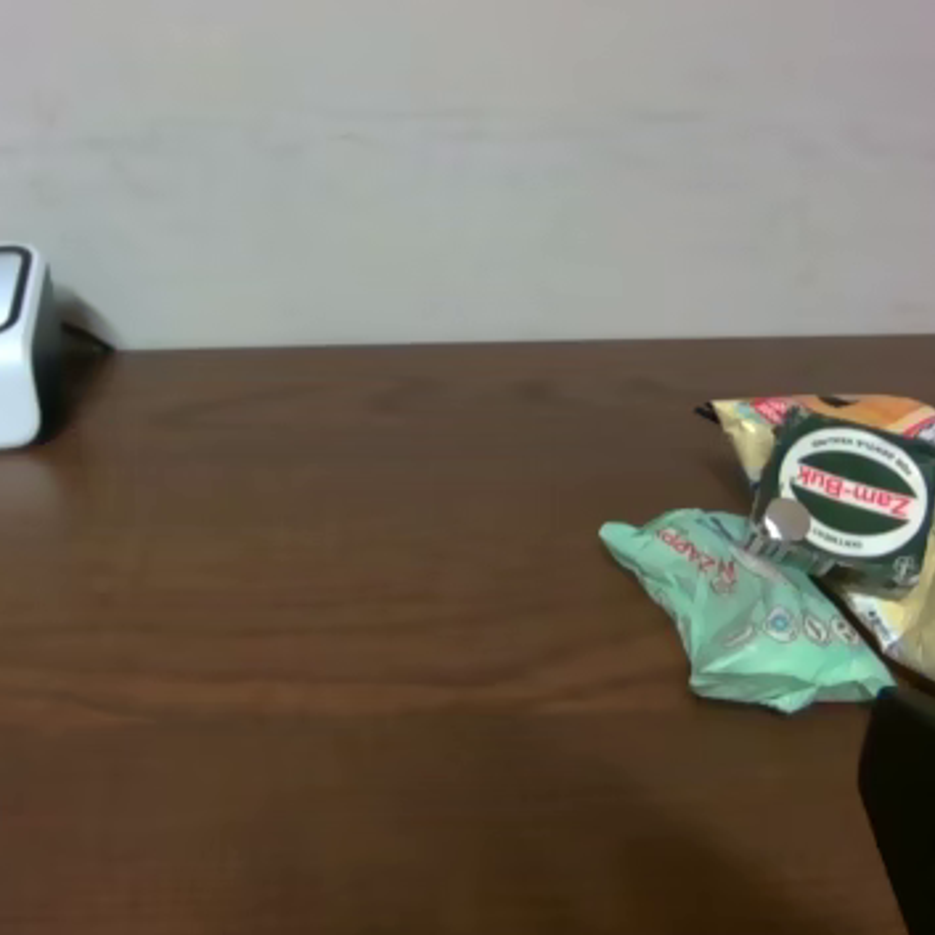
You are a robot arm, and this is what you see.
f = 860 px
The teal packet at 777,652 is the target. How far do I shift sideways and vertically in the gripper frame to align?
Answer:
13.3 cm right / 11.5 cm down.
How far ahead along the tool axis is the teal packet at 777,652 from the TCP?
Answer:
18.2 cm.
